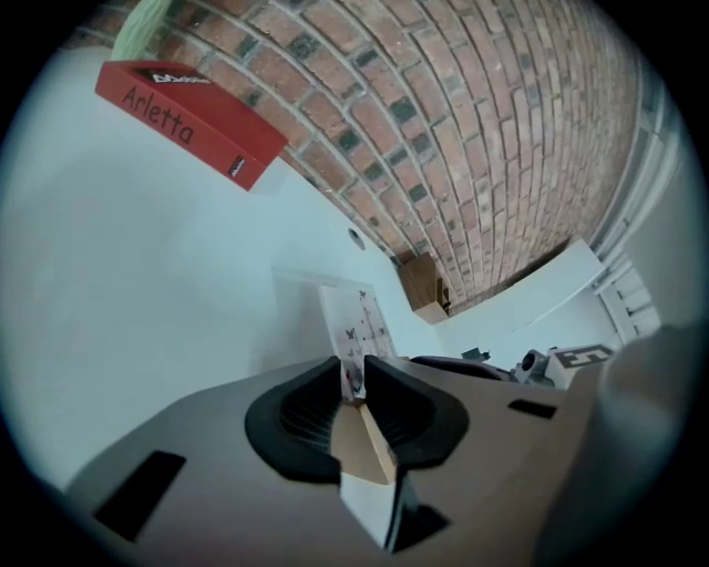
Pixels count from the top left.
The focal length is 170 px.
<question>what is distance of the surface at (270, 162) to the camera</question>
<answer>149 mm</answer>
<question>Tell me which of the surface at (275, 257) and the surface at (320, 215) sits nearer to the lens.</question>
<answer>the surface at (275, 257)</answer>
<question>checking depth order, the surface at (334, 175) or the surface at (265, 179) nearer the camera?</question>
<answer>the surface at (265, 179)</answer>
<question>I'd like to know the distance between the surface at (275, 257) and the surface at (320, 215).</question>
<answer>153 mm</answer>
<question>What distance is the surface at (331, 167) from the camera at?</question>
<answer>287 mm</answer>
